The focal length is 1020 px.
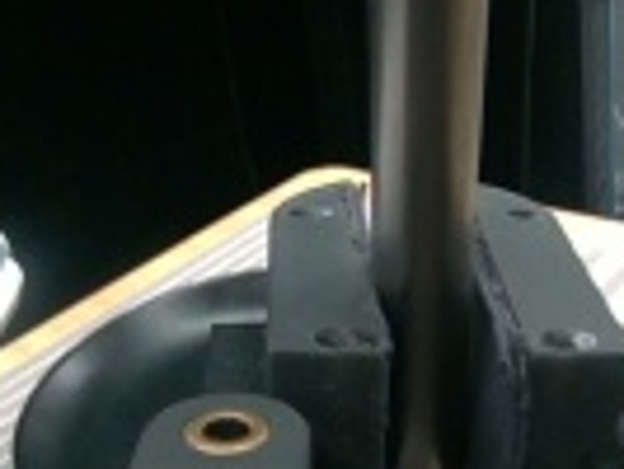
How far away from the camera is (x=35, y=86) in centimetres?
131.5

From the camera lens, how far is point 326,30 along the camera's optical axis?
160.5 cm

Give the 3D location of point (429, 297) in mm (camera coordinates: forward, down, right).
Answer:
(82, 5, 9)

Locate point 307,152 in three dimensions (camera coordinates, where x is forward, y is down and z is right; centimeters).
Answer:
(171.6, -13.9, -0.8)

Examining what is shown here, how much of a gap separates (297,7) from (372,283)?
5.194 feet

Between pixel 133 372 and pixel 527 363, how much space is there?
1.415ft

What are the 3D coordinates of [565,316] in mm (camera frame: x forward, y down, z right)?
(78, 6, 19)

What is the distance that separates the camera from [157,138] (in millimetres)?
1488

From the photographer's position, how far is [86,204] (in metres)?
1.416

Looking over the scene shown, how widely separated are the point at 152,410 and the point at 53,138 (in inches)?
37.35

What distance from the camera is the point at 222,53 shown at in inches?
60.86

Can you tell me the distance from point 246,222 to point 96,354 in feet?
0.617

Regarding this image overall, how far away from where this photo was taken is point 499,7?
4.764 feet

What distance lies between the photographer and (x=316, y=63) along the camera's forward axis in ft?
5.387

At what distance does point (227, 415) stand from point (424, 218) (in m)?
0.021

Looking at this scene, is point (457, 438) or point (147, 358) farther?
point (147, 358)

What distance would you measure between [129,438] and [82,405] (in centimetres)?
3.0

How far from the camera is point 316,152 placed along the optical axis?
171.7 cm

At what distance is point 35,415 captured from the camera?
17.55 inches
